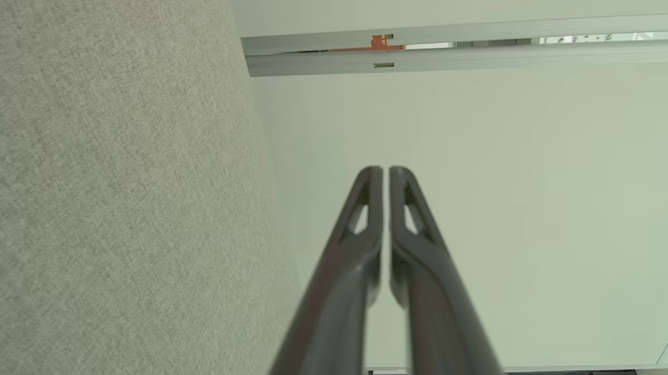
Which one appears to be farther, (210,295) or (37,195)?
(210,295)

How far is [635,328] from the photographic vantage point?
3.436 feet

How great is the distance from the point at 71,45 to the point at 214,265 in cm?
17.8

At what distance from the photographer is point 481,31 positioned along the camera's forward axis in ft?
2.148

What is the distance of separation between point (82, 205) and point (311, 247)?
814mm

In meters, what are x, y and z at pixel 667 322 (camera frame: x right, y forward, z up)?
(0.861, 1.021, -0.354)

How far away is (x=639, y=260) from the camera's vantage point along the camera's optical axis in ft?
2.973

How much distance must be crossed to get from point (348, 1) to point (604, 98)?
18.81 inches

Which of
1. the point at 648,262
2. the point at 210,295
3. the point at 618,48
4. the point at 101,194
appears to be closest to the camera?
the point at 101,194

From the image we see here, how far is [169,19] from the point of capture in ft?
0.870

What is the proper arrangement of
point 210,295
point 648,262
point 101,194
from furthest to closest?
point 648,262 → point 210,295 → point 101,194

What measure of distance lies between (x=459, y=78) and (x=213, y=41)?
499 mm

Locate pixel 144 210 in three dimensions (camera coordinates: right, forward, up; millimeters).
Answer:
(-103, 241, -12)

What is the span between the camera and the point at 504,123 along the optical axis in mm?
748

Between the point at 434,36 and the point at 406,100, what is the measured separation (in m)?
0.126

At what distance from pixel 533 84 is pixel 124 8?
0.663 metres

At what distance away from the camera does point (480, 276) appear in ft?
3.269

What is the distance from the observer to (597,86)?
0.683 m

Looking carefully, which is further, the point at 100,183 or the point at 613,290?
the point at 613,290

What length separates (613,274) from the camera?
3.081ft

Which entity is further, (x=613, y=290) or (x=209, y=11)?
(x=613, y=290)

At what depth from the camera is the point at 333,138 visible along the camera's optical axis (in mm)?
820

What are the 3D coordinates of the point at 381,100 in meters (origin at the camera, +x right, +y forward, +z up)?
(0.088, 0.757, 0.159)
